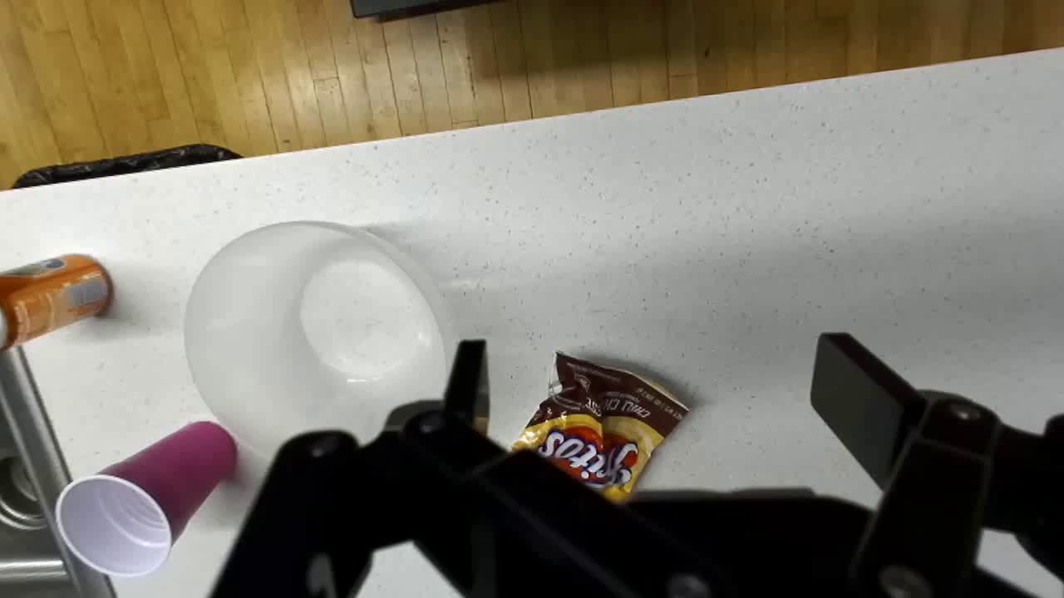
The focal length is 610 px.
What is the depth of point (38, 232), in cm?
53.3
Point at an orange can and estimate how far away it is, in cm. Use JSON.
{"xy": [57, 296], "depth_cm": 48.4}
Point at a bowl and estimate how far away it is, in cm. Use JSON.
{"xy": [316, 324], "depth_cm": 53.2}
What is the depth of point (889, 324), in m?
0.489
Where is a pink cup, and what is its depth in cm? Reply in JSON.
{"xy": [179, 469], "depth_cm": 50.1}
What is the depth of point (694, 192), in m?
0.474
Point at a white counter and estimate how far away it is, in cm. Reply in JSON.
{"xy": [706, 207], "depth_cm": 47.7}
